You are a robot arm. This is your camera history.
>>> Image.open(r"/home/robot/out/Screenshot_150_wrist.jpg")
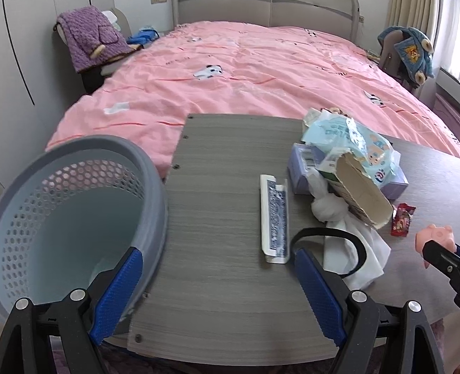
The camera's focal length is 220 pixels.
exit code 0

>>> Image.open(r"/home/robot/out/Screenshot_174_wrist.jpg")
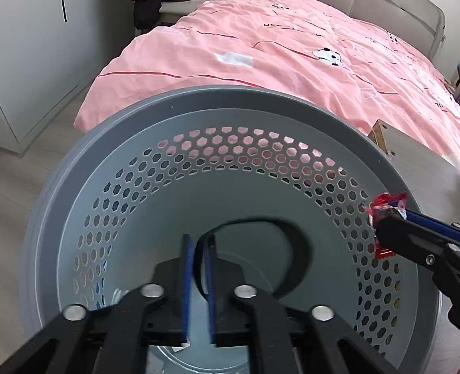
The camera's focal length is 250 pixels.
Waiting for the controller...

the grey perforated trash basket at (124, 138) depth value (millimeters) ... 150
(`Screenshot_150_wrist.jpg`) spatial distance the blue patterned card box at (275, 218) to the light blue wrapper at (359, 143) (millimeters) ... 120
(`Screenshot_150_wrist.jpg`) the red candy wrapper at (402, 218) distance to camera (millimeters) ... 184
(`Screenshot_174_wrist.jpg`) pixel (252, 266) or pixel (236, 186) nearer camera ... pixel (236, 186)
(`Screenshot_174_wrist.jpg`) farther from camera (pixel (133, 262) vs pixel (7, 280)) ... pixel (7, 280)
